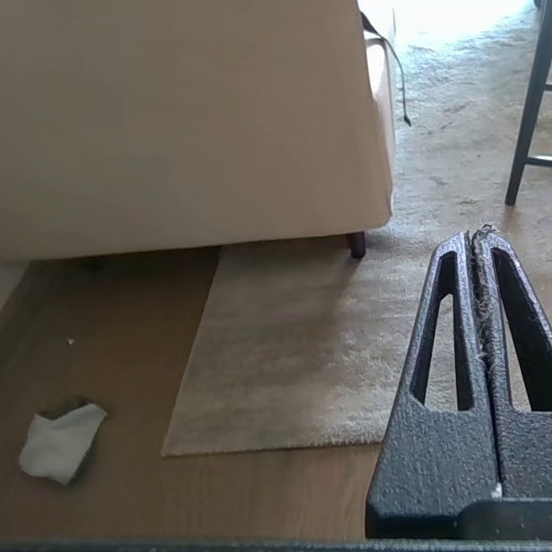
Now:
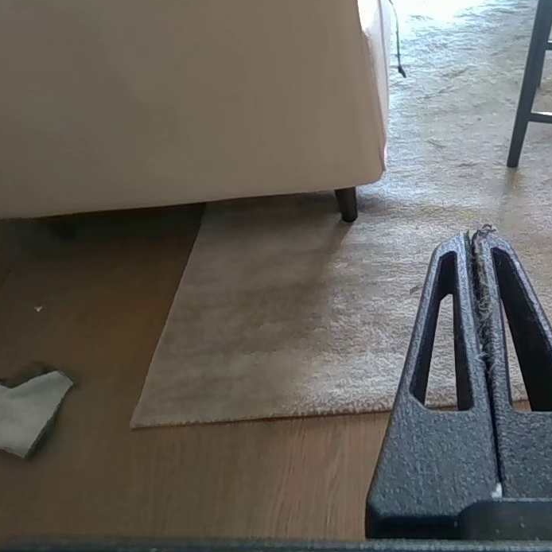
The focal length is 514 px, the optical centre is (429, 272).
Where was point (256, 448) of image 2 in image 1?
[277, 477]
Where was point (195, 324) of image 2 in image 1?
[217, 357]
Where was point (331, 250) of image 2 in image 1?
[341, 287]
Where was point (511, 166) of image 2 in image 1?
[509, 204]
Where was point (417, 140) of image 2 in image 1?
[420, 176]
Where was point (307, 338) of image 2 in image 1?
[321, 372]
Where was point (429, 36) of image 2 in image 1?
[431, 69]
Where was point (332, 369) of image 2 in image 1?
[344, 402]
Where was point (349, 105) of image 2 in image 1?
[360, 163]
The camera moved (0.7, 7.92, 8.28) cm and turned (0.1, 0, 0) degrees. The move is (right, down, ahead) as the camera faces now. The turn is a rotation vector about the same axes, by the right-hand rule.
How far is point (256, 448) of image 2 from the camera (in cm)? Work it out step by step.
Match in image 1: (277, 477)
Lens distortion: small
With the camera's turn undone = (277, 477) rotated by (-0.1, 0, 0) degrees = (277, 478)
Disparity in y = 478 - 448 = 30 px
Pixels from centre = 478 - 272 = 206 px
Depth = (focal length * move down - pixels from centre * move ahead) / disparity = (514 * 7.92 - 206 * 8.28) / 30 = (4070.88 - 1705.68) / 30 = 2365.2 / 30 = 78.8 cm
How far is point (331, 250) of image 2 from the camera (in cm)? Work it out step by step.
Match in image 1: (341, 287)
Lens distortion: small
With the camera's turn undone = (341, 287) rotated by (-0.1, 0, 0) degrees = (341, 288)
Disparity in y = 288 - 250 = 38 px
Pixels from centre = 288 - 272 = 16 px
Depth = (focal length * move down - pixels from centre * move ahead) / disparity = (514 * 7.92 - 16 * 8.28) / 38 = (4070.88 - 132.48) / 38 = 3938.4 / 38 = 103.6 cm
